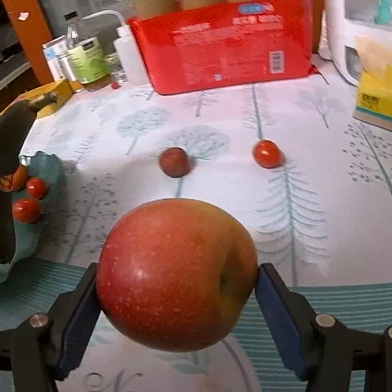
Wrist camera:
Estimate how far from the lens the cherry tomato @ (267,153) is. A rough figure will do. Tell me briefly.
26 centimetres or so.
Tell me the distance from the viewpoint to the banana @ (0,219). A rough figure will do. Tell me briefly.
18 centimetres.
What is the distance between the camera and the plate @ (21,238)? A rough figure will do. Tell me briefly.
Its depth is about 26 centimetres.
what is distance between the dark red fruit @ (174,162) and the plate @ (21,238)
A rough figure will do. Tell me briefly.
roughly 20 centimetres
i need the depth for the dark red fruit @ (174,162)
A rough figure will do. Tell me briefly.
Roughly 27 centimetres.
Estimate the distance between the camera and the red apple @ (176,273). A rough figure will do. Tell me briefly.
Close to 9 centimetres.
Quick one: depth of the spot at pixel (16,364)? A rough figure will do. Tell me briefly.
That's 5 centimetres.
